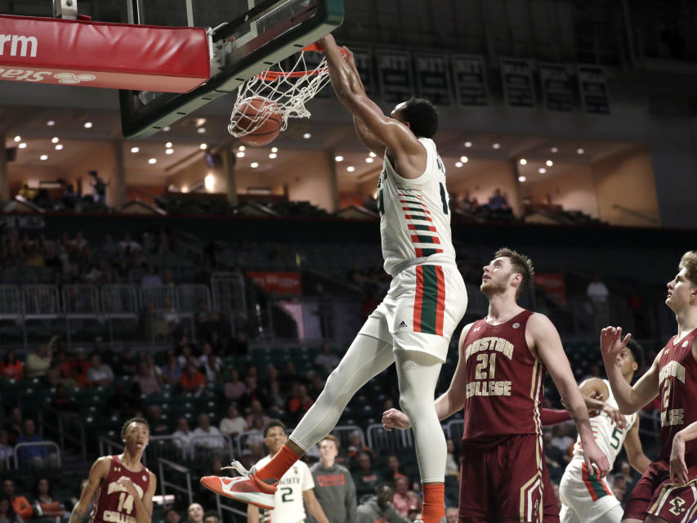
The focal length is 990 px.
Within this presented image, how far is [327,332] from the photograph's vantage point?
914 inches

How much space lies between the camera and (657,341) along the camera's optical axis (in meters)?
25.5

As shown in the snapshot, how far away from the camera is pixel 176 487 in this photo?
13652mm

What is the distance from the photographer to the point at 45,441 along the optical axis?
14.9 m

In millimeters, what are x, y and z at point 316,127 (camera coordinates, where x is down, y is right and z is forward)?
(-3965, -946, 29458)

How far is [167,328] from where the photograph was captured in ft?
67.8

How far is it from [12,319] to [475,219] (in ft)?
48.4

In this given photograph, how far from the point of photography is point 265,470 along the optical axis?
543 cm

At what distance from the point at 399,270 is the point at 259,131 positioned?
5.16ft

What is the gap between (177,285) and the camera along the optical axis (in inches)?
857

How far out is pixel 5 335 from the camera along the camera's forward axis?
19.5 metres

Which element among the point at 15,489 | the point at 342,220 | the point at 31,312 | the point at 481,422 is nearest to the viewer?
the point at 481,422

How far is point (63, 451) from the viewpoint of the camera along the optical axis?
1579 cm

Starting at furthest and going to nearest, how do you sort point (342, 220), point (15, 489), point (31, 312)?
point (342, 220) → point (31, 312) → point (15, 489)

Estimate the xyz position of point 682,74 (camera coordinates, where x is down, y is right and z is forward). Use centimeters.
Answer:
(-592, 1059, 3141)

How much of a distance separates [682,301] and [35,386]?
1349 centimetres

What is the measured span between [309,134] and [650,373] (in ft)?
82.0

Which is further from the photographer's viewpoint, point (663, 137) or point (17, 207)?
point (663, 137)

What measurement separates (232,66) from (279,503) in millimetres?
4549

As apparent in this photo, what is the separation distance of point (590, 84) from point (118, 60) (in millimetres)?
26365

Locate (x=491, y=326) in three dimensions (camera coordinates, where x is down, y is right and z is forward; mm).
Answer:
(366, 807, 5594)

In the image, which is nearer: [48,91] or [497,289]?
[497,289]

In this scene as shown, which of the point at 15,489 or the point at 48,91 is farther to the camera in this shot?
the point at 48,91
